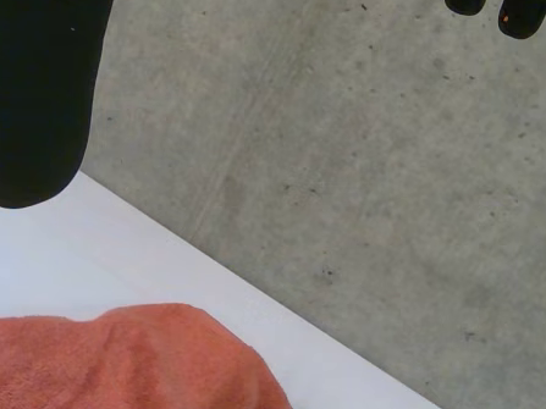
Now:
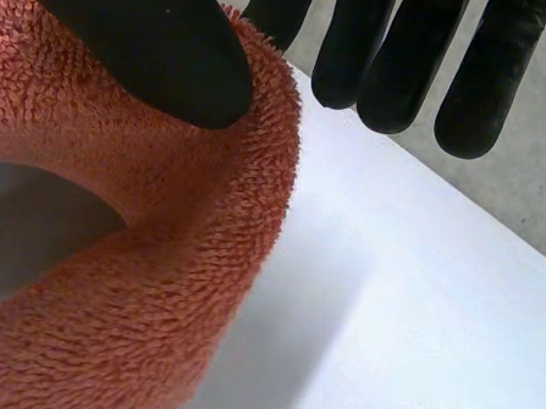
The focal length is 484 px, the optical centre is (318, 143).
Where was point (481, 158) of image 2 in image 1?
[385, 331]
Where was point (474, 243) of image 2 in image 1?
out of view
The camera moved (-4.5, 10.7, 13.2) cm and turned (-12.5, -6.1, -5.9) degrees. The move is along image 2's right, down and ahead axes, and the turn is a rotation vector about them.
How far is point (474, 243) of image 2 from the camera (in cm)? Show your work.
In image 1: out of view, so can't triangulate
Estimated depth ≈ 47.0 cm
